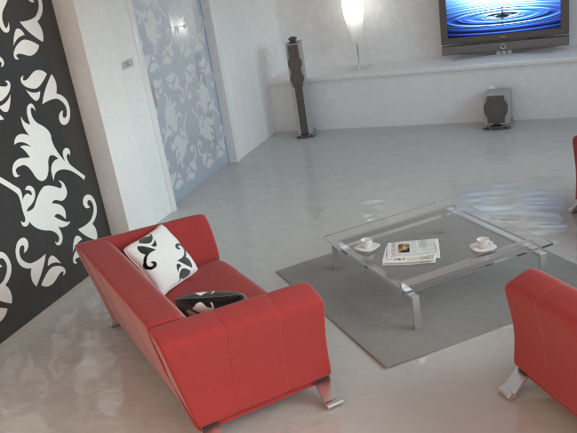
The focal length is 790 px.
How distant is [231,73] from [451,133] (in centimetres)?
252

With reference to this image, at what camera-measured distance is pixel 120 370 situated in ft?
16.4

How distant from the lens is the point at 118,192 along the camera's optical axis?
6.63 meters

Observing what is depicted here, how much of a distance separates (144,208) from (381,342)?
2.95 m

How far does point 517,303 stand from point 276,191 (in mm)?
4163

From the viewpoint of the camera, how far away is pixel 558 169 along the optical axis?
725 cm

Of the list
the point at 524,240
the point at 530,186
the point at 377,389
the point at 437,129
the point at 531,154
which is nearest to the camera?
the point at 377,389

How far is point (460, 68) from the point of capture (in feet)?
29.1

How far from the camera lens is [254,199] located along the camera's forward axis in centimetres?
773

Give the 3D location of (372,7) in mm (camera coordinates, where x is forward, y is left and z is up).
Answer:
(9618, -1000, 2483)

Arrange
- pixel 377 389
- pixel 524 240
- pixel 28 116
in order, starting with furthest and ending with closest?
pixel 28 116 → pixel 524 240 → pixel 377 389

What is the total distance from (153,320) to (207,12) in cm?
528

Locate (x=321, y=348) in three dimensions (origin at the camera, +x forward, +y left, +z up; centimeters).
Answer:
(427, -18, -72)

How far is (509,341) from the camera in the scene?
4658mm

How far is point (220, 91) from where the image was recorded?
28.8 ft

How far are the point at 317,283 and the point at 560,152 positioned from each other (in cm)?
323

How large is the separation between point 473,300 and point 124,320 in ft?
7.37

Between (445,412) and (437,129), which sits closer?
(445,412)

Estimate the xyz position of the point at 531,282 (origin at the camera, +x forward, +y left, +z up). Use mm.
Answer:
(3886, -1180, -323)

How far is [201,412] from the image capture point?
158 inches

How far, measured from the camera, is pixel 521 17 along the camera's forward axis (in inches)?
348

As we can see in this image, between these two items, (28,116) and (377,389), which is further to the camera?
(28,116)

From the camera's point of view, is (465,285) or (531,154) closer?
(465,285)
